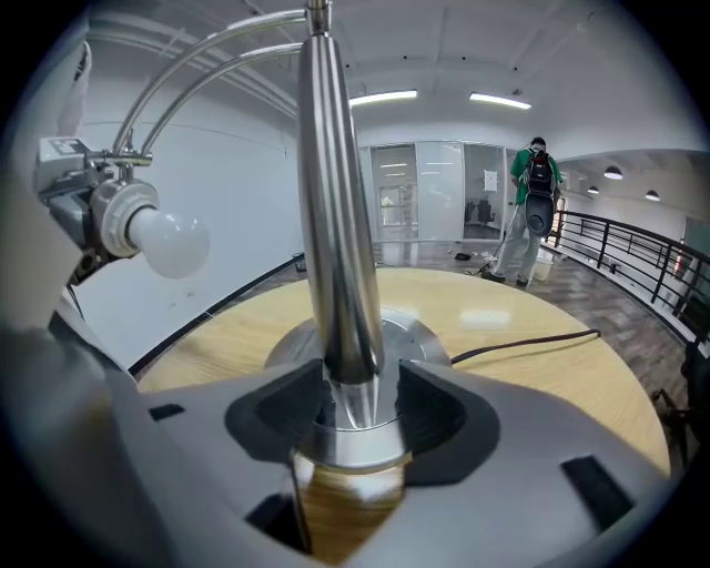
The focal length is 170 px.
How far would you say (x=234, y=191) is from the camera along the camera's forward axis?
5.811ft

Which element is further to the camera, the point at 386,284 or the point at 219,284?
the point at 219,284

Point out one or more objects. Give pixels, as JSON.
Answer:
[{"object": "upright chrome stem", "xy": [335, 234]}, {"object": "white bulb", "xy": [163, 241]}, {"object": "curved arm rods", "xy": [184, 59]}]

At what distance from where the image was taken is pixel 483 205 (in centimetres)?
318.9

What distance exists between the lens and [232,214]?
1798mm

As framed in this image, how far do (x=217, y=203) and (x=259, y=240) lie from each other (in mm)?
800

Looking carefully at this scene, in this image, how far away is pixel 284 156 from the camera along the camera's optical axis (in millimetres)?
2563

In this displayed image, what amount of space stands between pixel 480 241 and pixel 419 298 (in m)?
4.421

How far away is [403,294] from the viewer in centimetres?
27.9

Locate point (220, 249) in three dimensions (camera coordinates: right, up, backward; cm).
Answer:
(-164.8, 35.9, -168.2)

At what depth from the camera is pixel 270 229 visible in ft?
8.143

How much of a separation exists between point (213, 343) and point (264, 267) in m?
2.567

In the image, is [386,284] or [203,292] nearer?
[386,284]

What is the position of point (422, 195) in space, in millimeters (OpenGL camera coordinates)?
(1536, 1944, -3538)

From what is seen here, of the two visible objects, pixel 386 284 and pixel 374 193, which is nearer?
pixel 386 284

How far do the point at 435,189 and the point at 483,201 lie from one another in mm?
1186

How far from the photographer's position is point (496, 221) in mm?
3225

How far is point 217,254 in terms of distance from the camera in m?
1.661
